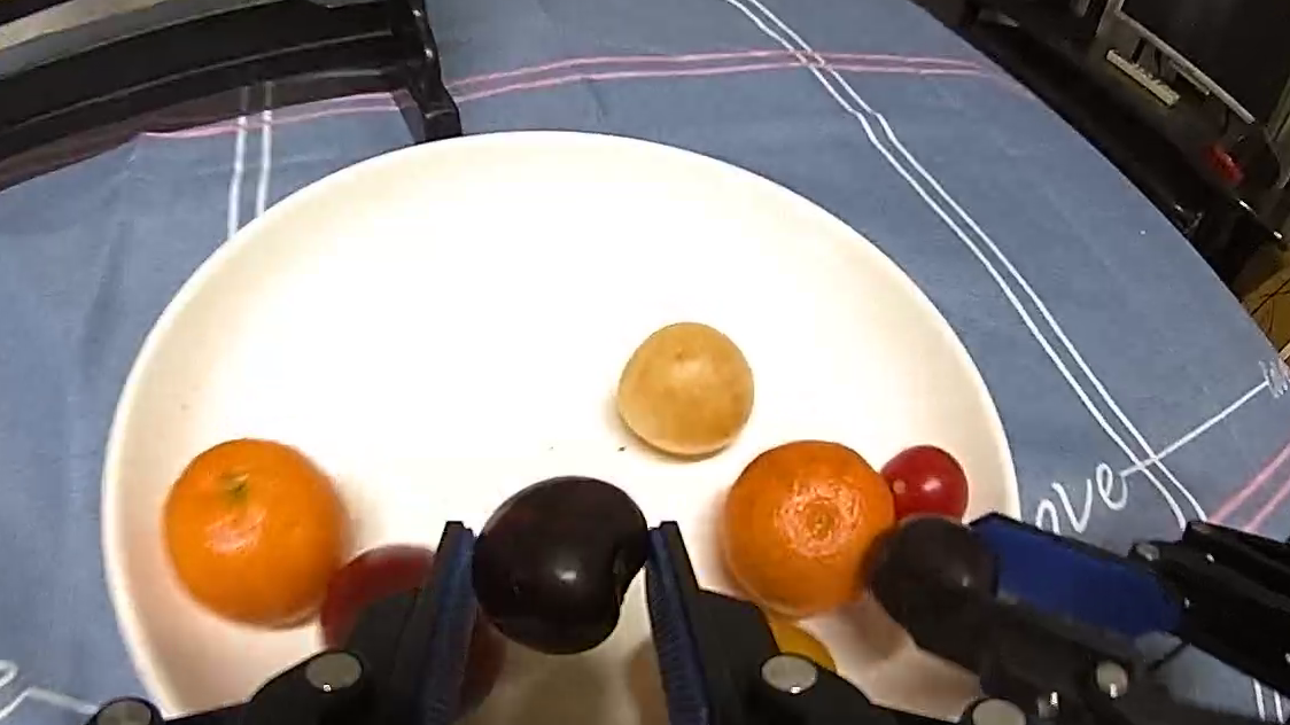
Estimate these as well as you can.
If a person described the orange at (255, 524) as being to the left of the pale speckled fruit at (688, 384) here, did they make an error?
no

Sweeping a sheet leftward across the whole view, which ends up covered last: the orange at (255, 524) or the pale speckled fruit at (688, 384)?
the orange

